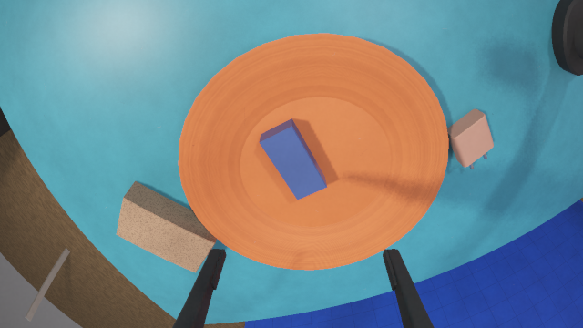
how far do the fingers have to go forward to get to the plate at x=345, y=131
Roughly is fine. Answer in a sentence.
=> Ignoring sideways offset, the plate at x=345, y=131 is ahead of the fingertips along the gripper's axis by 11 cm.
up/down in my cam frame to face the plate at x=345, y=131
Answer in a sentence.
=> Seen from the hand camera, aiming at the plate at x=345, y=131 calls for a shift up.
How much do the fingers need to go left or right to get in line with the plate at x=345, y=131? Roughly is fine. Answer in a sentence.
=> Seen from the wrist camera, the plate at x=345, y=131 is offset from the fingertips by 3 cm right.
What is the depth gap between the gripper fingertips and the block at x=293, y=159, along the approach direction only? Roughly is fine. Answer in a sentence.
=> In the pointing direction, the distance still to close between the jaws and the block at x=293, y=159 is 9 cm.
